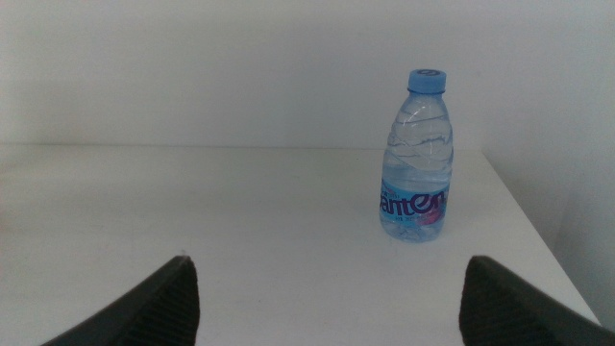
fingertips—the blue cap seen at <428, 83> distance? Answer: 29.8 cm
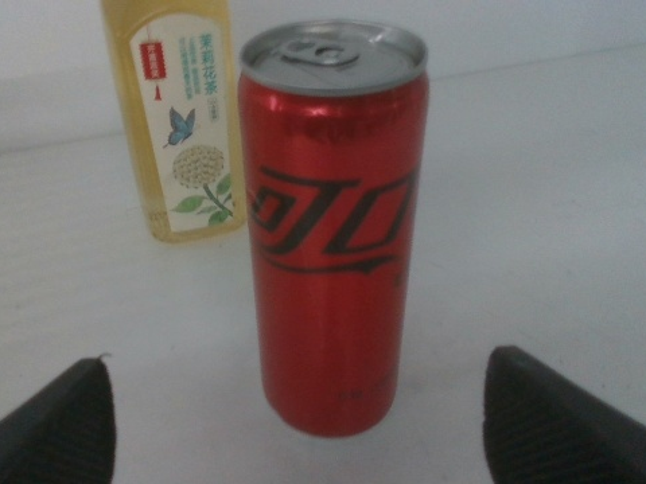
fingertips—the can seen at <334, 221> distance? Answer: 7.0 cm
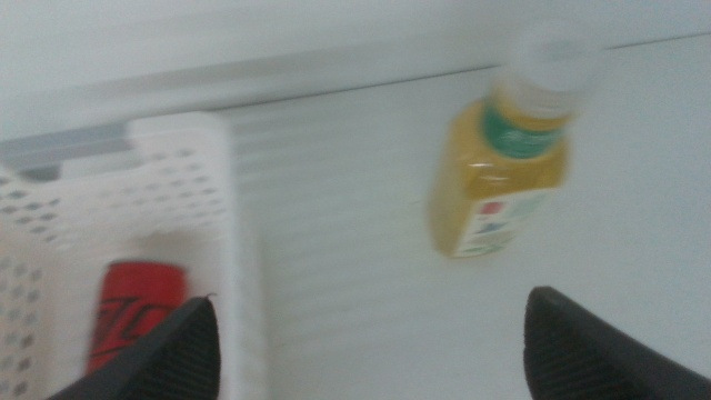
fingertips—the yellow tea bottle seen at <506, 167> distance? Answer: 16.6 cm
